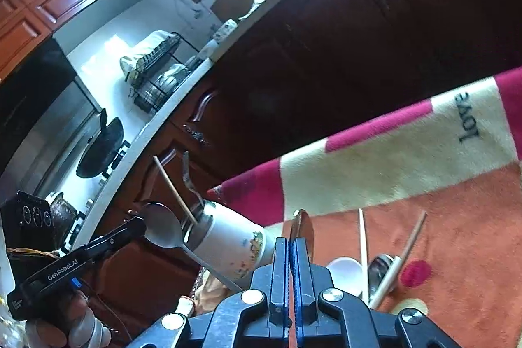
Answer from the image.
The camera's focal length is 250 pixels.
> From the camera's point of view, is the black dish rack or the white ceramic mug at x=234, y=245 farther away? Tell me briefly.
the black dish rack
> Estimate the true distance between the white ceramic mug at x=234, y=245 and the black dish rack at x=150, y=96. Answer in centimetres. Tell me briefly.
Estimated: 137.5 centimetres.
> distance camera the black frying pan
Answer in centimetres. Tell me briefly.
The camera is 86.1 centimetres from the black frying pan.
